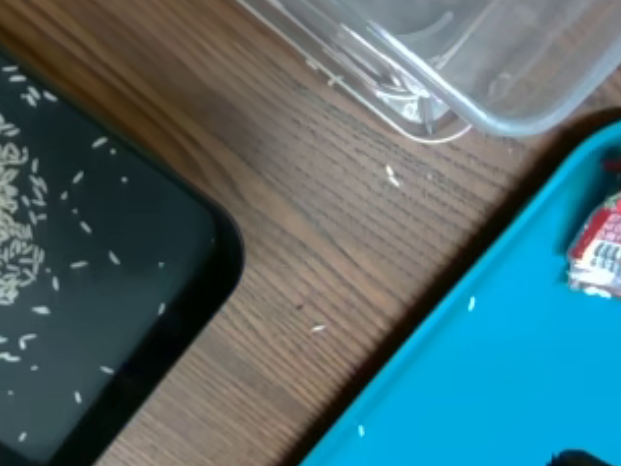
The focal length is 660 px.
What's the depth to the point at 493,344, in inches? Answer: roughly 13 inches
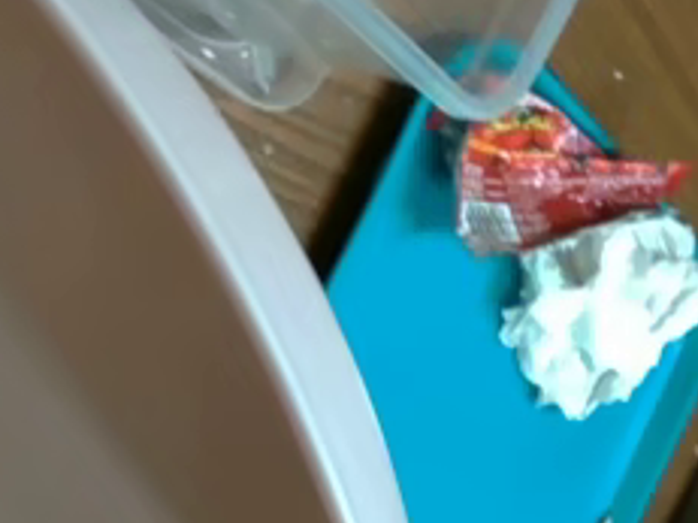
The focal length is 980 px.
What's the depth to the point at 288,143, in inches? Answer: roughly 13 inches
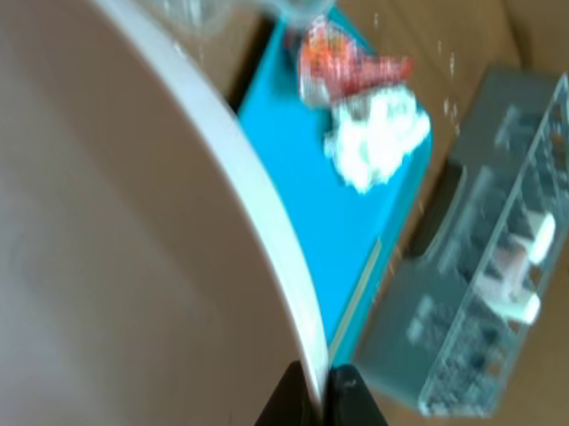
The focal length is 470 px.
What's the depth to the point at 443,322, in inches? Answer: roughly 23 inches
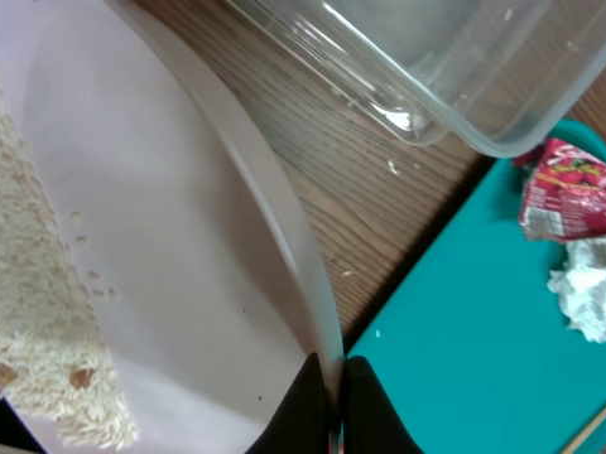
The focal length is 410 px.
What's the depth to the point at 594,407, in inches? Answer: roughly 15 inches
